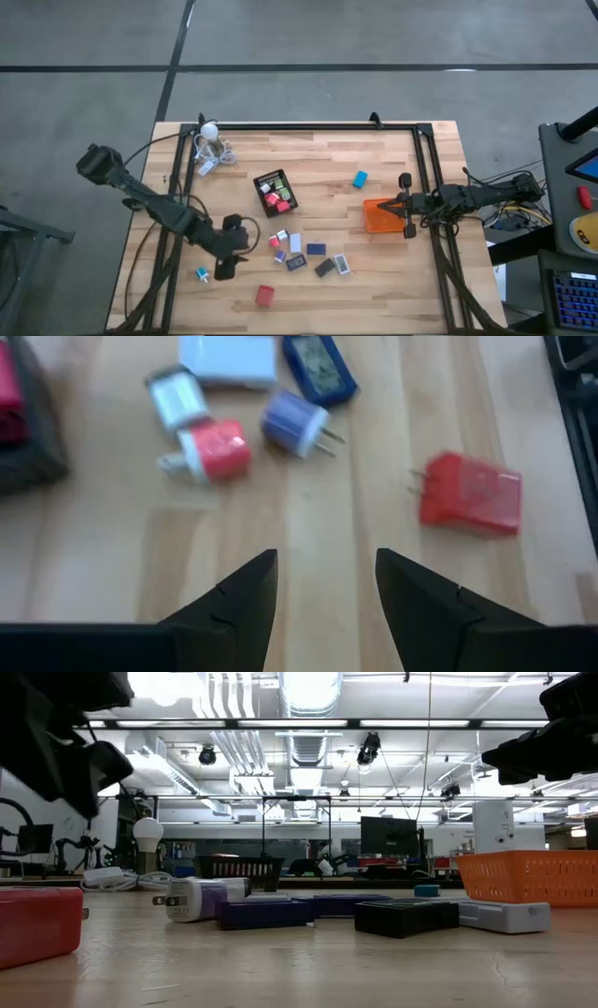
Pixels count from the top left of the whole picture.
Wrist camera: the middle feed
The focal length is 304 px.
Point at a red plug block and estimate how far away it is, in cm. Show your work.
Location: (469, 493)
Edges: (465, 528), (477, 459)
Apparent size = √((477 − 465)² + (528 − 459)²) = 70 px
Real size ≈ 4.6 cm
Depth = focal length × real size / apparent size = 304 × 4.6 / 70 = 20.0 cm
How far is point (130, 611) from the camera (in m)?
0.169
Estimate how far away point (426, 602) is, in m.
0.072
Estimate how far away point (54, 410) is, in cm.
18.8
